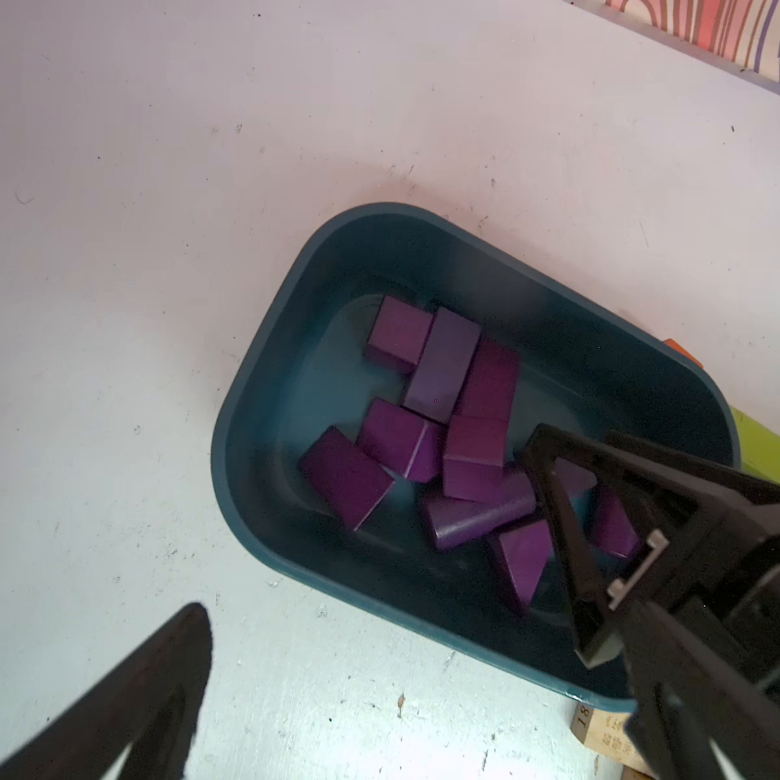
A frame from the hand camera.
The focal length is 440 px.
1. Checking: how far is the teal storage bin seen at x=604, y=380 from my camera right now in m? Number only.
0.27
2. which way to nudge the arm for the teal storage bin seen at x=604, y=380, left or right
right
